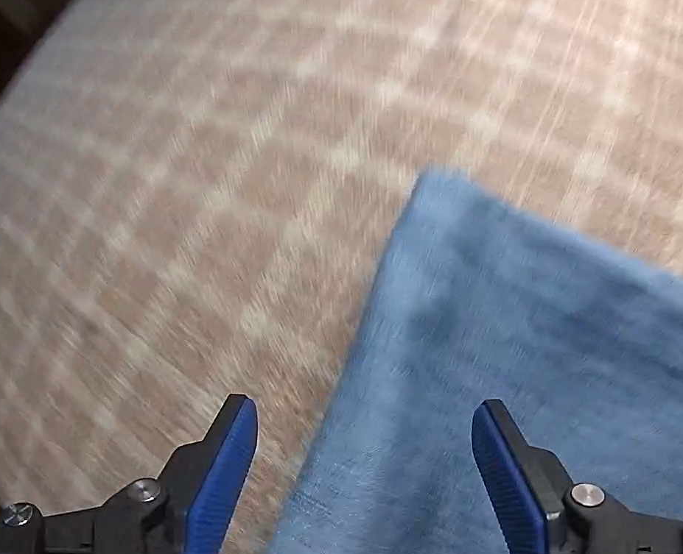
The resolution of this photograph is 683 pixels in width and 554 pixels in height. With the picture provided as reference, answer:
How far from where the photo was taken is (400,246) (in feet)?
0.549

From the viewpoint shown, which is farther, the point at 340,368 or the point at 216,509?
the point at 340,368

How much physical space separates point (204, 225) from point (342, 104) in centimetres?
9.1

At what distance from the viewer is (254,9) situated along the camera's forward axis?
0.258 metres

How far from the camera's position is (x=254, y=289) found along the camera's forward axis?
0.653ft

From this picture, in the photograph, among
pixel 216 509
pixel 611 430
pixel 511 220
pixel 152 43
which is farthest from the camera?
pixel 152 43

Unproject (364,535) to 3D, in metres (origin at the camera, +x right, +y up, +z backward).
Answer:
(0.007, -0.091, -0.141)

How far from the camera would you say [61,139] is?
287mm

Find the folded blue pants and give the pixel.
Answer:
(540,438)

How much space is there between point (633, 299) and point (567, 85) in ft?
0.352

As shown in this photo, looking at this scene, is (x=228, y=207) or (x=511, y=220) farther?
(x=228, y=207)

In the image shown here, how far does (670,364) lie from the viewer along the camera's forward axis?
0.125 meters

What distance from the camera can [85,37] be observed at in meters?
0.323

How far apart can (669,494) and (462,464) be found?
7.7 cm

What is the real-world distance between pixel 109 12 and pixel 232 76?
20.8cm

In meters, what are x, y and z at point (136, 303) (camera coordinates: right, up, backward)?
(-0.106, -0.014, -0.219)

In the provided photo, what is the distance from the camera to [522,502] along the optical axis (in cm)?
7.5

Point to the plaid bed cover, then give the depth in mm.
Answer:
(356, 70), 217 mm

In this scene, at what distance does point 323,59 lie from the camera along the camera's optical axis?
0.226 m
